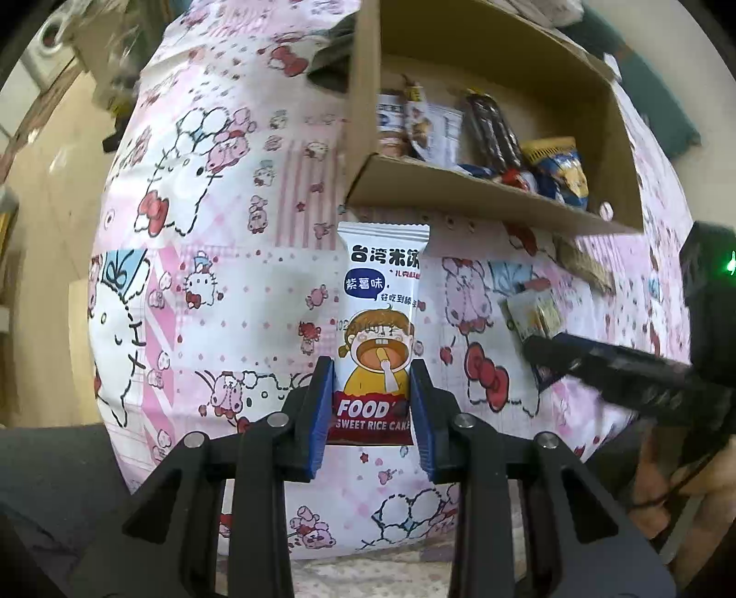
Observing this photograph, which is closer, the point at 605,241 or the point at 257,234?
the point at 257,234

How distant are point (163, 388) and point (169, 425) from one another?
0.026 meters

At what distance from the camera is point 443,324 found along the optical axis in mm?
205

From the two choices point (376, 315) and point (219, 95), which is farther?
point (219, 95)

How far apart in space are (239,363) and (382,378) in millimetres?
106

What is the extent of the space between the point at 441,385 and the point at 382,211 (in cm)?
13.7

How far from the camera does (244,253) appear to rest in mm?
179

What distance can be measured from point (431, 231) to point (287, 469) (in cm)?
19.8

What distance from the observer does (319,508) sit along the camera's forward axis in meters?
0.151

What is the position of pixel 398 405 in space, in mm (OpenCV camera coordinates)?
(12, 45, 109)

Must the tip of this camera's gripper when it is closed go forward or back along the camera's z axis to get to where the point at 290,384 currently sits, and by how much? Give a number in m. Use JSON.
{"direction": "forward", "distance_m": 0.040}

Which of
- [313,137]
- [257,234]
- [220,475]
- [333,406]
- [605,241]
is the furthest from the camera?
[605,241]

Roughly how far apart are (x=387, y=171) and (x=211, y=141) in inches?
6.68

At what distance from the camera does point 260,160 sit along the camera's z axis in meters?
0.194

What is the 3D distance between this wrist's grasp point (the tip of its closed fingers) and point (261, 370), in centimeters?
8.1

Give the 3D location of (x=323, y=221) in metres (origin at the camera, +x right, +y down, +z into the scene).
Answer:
(-0.034, -0.054, 0.200)

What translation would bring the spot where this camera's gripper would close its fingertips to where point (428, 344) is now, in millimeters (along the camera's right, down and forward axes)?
(42, 1, 68)

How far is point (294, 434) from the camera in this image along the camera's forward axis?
0.246ft

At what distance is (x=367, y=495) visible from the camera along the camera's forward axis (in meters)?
0.159

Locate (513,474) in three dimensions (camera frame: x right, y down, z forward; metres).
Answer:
(0.043, 0.054, 0.064)

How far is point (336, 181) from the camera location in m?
0.207

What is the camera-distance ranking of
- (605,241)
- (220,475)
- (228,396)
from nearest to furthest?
(220,475) → (228,396) → (605,241)

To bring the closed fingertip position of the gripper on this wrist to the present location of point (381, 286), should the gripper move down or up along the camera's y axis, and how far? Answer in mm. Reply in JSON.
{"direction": "up", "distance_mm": 38}

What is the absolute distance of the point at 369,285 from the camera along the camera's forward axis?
11.8 cm

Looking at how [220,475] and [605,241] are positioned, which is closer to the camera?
[220,475]

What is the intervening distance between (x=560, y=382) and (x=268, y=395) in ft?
0.820

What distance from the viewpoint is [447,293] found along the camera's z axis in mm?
211
